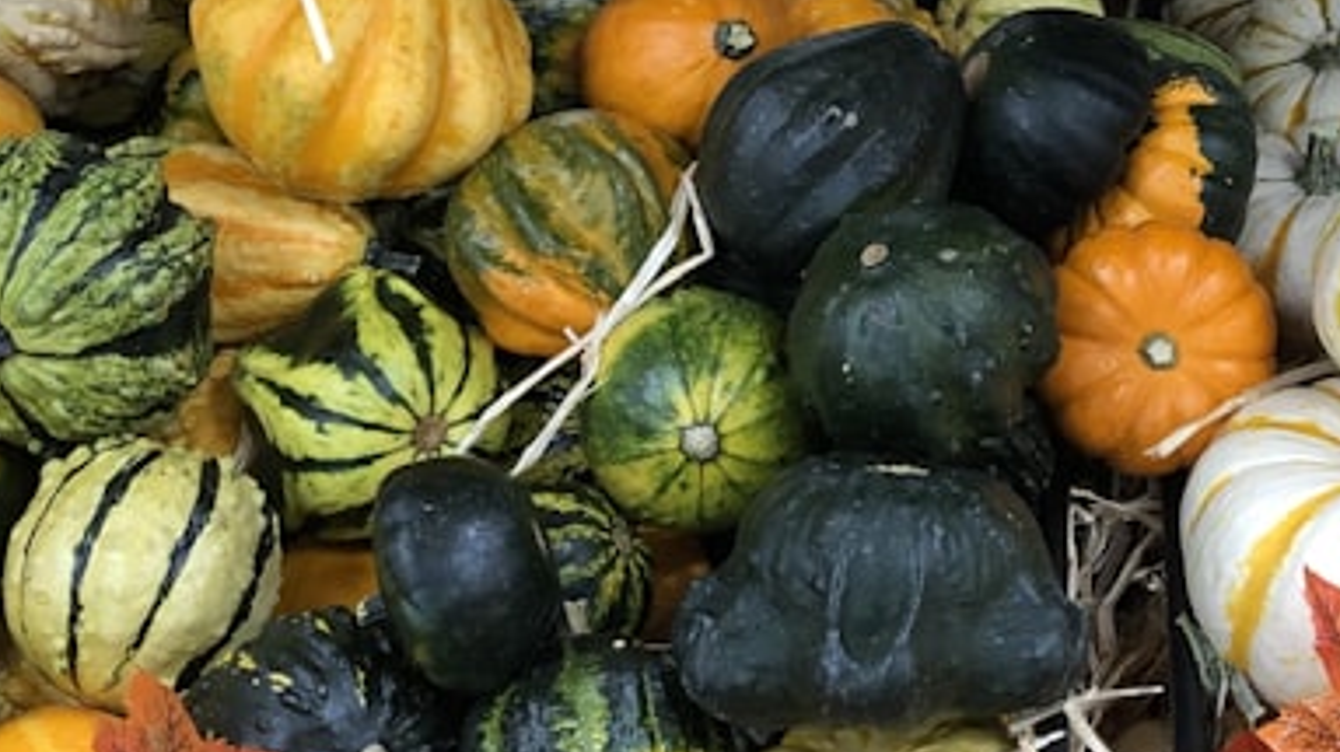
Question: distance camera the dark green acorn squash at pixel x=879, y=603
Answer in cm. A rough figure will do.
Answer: Around 72 cm

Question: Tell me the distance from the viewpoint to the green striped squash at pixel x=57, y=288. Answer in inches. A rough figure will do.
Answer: Around 30 in

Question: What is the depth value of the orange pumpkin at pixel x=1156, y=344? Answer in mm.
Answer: Around 806 mm

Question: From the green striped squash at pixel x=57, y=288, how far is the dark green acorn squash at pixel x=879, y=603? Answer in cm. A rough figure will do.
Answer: Around 21 cm

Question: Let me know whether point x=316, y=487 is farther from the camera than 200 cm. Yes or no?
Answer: No

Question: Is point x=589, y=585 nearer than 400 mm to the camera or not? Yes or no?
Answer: No

